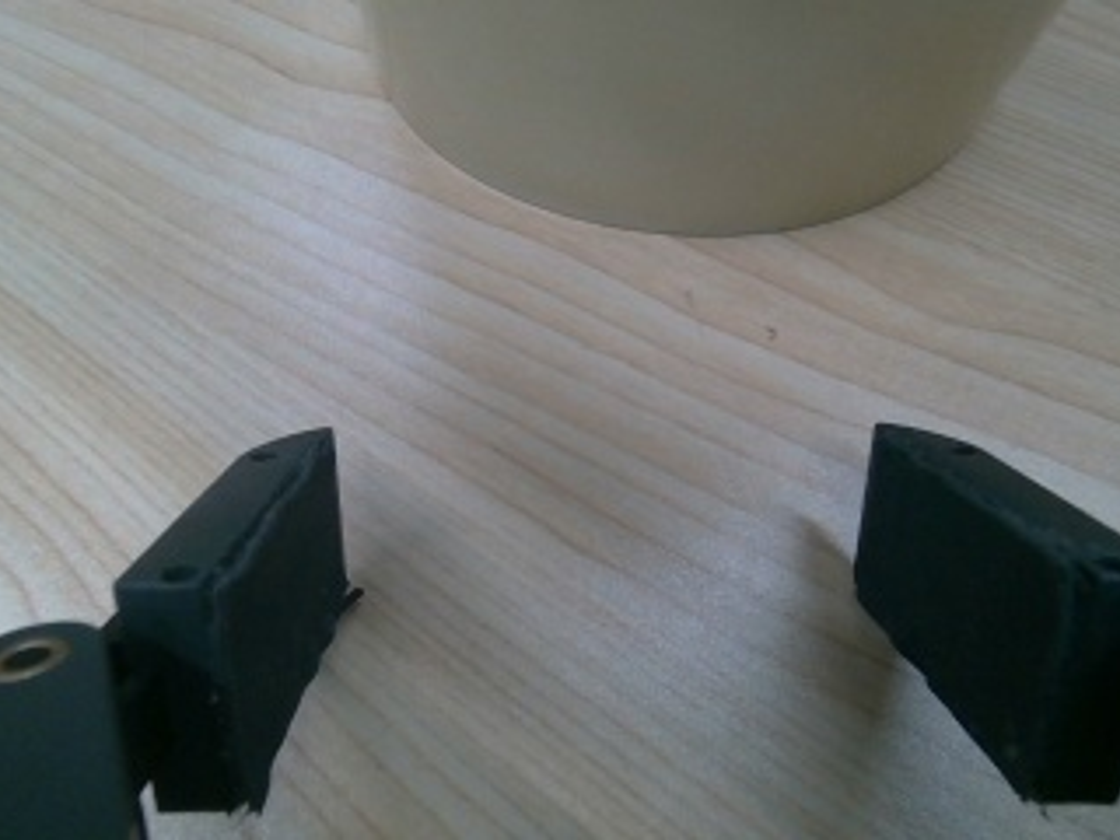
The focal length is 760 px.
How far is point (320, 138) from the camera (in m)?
0.15
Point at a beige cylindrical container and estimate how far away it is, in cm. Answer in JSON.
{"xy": [663, 113], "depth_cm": 11.5}
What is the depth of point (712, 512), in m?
0.11
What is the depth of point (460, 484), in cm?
11.2
